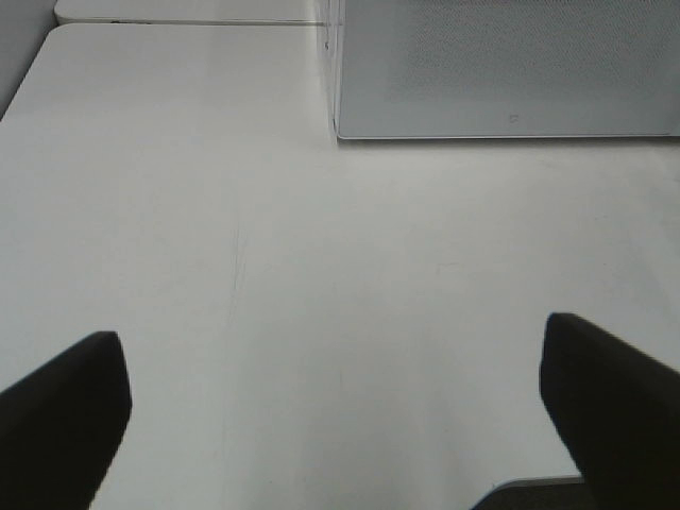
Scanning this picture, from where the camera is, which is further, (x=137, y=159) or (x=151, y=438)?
(x=137, y=159)

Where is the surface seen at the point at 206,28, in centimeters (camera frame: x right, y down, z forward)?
(-16.9, -26.2, 68.0)

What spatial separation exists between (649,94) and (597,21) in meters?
0.109

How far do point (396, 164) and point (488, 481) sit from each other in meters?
0.297

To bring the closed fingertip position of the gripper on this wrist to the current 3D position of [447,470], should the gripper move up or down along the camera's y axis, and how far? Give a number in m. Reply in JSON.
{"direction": "down", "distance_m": 0.122}

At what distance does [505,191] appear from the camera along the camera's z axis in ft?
1.655

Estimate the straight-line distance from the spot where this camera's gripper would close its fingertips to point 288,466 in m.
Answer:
0.249

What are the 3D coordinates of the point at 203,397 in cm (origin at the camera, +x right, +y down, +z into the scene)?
(-9.3, 11.5, 36.6)

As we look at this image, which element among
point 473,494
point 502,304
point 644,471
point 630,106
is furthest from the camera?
point 630,106

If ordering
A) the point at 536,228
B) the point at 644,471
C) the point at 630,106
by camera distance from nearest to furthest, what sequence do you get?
1. the point at 644,471
2. the point at 536,228
3. the point at 630,106

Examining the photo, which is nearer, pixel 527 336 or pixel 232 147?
pixel 527 336

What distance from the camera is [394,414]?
14.23 inches

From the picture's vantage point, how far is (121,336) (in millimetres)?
394

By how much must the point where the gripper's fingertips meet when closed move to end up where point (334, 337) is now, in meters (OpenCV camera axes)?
(-0.003, 0.049, 0.278)

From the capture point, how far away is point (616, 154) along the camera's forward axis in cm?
54.3

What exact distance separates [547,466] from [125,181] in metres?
0.421

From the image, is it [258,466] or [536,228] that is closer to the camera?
[258,466]

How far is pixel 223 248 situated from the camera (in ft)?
1.478

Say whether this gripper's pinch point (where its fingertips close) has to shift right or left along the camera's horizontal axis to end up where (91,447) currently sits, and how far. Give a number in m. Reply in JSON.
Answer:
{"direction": "left", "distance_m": 0.049}

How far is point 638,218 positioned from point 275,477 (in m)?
0.389

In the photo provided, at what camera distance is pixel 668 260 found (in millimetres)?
456

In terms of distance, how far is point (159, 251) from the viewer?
44.6 cm

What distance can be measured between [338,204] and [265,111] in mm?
158

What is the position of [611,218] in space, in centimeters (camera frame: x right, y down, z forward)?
(25.1, -1.2, 48.6)

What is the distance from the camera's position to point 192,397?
0.365m

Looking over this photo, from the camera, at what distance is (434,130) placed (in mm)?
529

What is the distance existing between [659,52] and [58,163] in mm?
571
